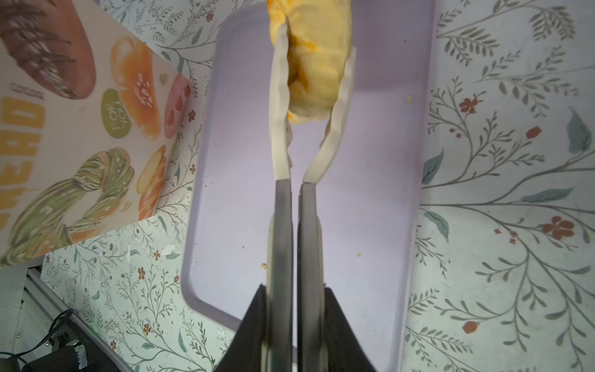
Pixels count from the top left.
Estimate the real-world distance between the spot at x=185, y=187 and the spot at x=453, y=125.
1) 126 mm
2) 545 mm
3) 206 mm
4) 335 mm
4
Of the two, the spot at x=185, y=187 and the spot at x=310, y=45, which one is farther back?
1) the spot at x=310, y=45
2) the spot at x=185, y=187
2
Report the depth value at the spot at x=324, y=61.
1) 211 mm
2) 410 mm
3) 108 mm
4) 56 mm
3
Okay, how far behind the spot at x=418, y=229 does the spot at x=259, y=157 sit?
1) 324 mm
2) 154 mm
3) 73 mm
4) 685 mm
3
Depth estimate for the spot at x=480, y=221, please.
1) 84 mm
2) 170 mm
2
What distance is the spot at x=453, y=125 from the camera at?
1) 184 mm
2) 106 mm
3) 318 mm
1
